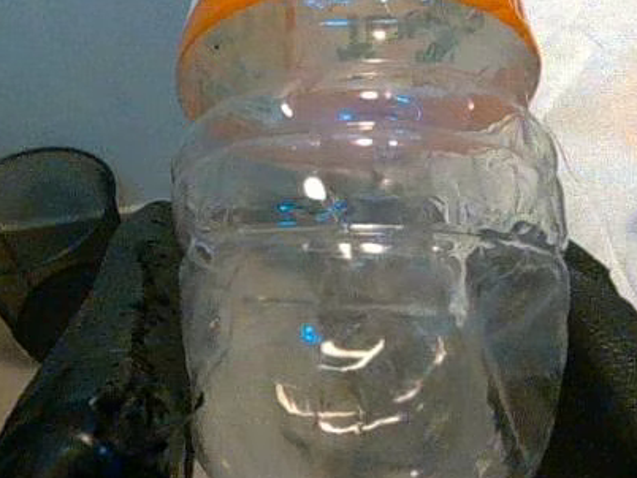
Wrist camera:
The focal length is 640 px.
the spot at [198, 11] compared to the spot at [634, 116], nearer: the spot at [198, 11]
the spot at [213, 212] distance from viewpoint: 7.5 centimetres
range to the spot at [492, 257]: 7.0 centimetres
